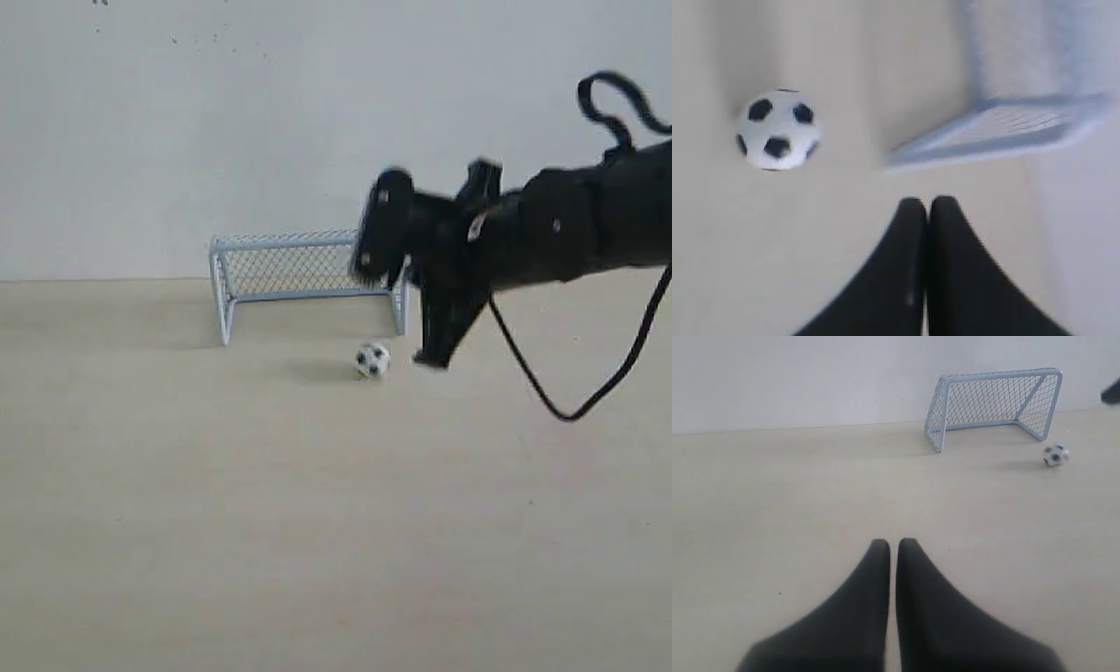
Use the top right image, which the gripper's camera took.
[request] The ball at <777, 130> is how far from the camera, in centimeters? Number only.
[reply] 24.3
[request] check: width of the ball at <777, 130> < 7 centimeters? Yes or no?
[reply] yes
